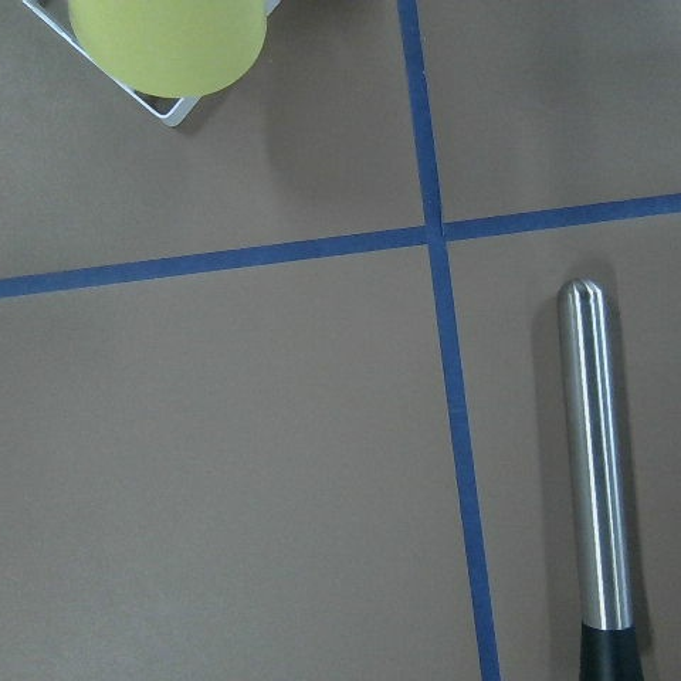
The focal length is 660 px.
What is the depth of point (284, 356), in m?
0.346
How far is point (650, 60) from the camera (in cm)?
34.3
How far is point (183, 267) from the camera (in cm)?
34.5
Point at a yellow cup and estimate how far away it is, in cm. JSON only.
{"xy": [166, 48], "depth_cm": 23.7}
